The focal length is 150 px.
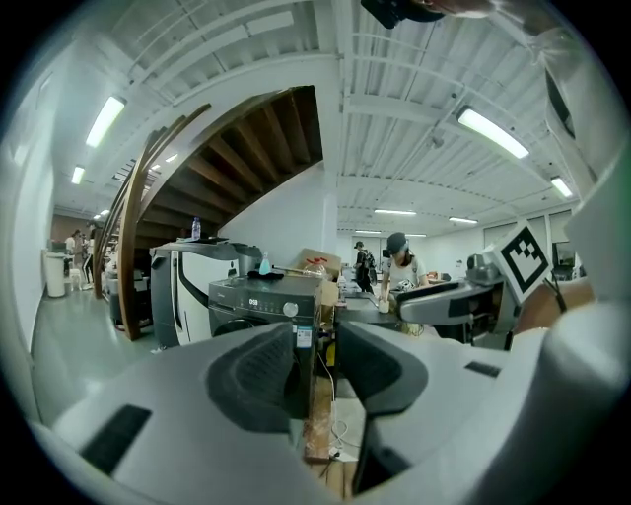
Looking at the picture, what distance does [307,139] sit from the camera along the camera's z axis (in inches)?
68.45

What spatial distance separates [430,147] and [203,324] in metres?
2.61

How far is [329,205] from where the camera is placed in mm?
2518

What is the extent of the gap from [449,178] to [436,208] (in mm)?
1782

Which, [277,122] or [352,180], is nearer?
[277,122]

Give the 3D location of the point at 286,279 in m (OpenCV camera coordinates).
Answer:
(-0.223, 0.208, 1.037)

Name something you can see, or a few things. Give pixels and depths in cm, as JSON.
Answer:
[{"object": "machine", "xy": [259, 306], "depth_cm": 64.8}]

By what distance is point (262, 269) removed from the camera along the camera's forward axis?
1071 millimetres

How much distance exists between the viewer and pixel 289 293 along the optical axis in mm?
662

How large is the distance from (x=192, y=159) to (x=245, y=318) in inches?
56.74

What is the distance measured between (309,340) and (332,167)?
7.366ft

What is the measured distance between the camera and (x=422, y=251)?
517.5cm

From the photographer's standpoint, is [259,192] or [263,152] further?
[259,192]

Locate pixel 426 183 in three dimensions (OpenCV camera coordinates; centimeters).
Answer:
(230.4, -141.4, 259.4)

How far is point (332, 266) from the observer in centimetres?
193.5

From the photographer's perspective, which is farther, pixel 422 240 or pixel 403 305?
pixel 422 240

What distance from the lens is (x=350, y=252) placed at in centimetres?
543.7

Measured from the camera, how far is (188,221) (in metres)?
1.68
